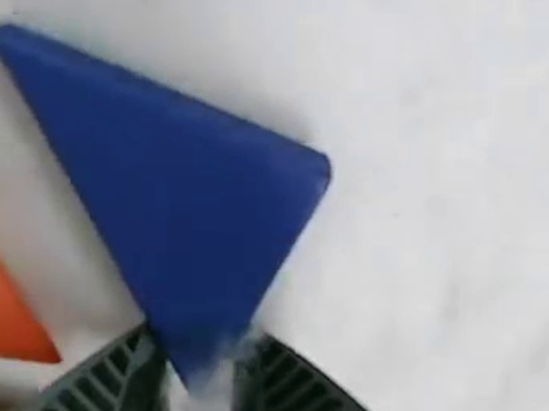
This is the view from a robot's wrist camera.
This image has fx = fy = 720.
Tell me how far into the scene the blue triangle at [172, 190] sits, measured from the camera. No need to be exact.
About 0.10 metres.
Camera-to-spot at pixel [482, 124] range? No need to be exact.
About 0.10 metres.
Who's closer to the camera, the spot at pixel [508, 381] or the spot at pixel [395, 69]?
The spot at pixel [395, 69].
Tell me the distance between the camera and the spot at pixel [61, 179]. No need to be exact.
About 0.10 metres.
